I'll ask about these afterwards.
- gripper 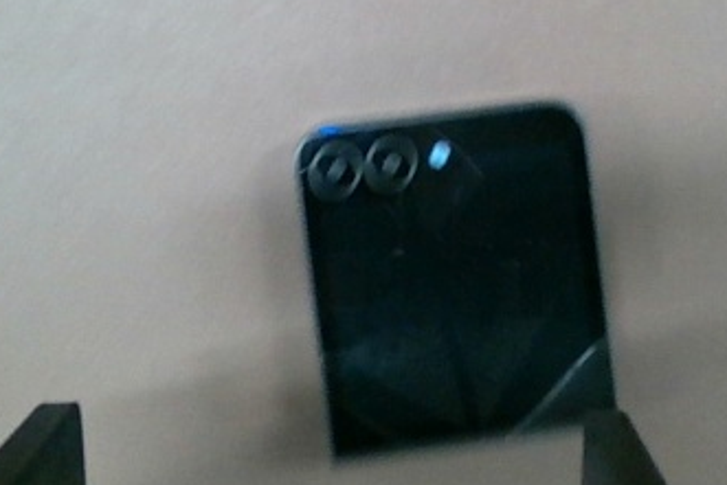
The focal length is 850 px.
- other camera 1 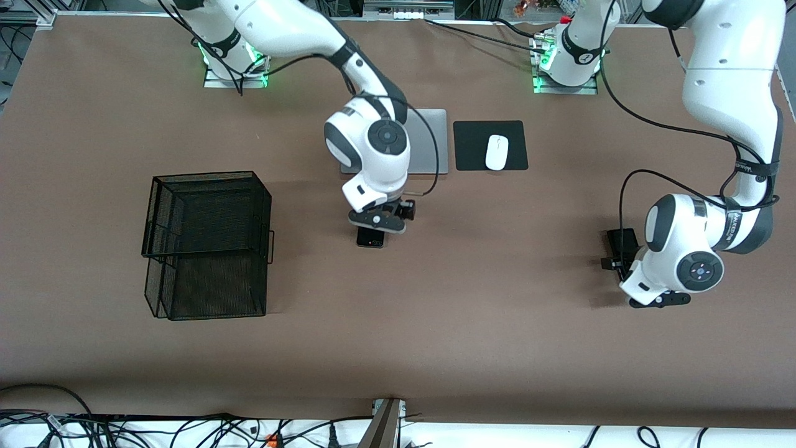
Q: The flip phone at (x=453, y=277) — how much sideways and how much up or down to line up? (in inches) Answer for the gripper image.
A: Correction is 1 inch right and 1 inch up.
